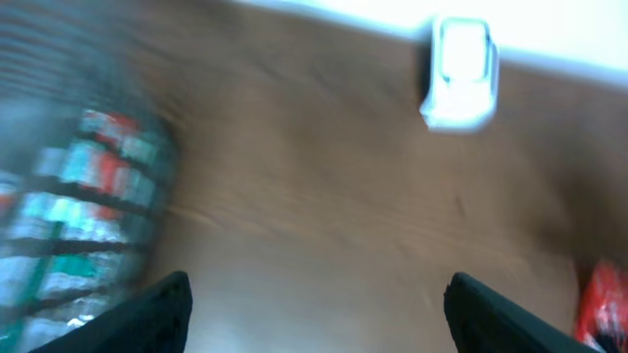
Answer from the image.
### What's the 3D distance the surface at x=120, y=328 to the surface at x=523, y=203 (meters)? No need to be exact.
roughly 0.55 meters

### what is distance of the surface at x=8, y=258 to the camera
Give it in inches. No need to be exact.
It's roughly 14 inches from the lens.

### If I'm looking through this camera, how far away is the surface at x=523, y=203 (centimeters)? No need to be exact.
Looks like 48 centimeters.

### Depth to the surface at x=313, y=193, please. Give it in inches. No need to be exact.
About 17 inches.

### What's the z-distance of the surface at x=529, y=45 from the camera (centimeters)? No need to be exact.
50 centimeters or so.

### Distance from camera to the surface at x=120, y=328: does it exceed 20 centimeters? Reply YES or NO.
NO

